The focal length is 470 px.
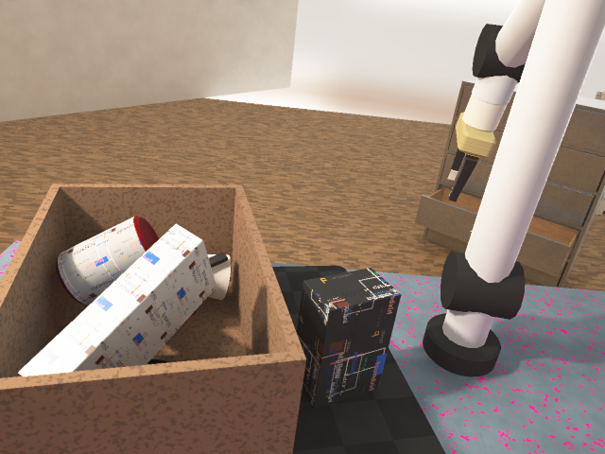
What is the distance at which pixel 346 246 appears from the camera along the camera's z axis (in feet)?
7.667

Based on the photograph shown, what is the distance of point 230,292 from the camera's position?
2.459ft

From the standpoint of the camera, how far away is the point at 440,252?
7.851ft

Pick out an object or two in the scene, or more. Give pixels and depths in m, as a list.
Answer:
- box [134,310]: 0.403 m
- can [103,258]: 0.557 m

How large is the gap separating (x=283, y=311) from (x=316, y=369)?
0.131 metres

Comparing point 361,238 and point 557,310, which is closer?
point 557,310

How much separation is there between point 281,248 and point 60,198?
5.331 ft

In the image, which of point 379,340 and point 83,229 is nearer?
point 379,340

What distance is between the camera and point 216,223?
72.2cm

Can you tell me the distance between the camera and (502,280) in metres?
0.595

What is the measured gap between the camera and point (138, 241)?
0.558 meters

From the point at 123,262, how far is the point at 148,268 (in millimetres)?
152

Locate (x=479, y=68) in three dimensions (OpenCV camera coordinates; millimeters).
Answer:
(272, -243, 723)

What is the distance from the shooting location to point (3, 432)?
1.142 ft

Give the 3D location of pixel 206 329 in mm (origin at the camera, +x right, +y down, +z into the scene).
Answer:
(-135, 144, 664)

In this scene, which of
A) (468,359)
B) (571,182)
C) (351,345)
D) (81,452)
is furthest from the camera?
(571,182)

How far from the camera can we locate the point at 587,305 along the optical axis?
0.838m

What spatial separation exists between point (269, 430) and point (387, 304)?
7.66 inches
